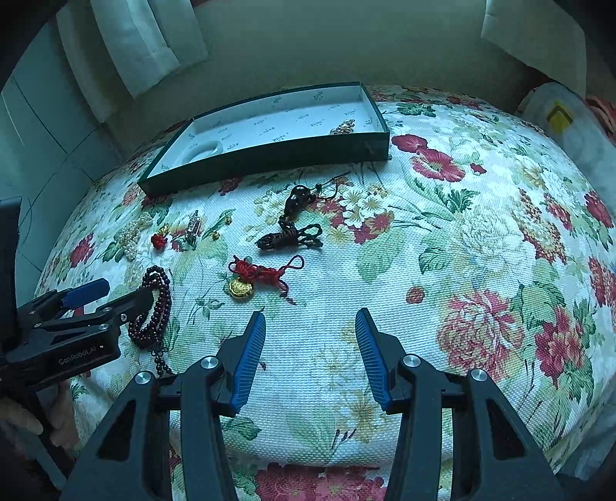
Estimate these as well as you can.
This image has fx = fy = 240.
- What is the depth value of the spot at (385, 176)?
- 21.7 cm
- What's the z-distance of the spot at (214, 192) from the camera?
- 25.2 cm
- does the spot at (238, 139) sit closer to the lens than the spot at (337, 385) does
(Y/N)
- N
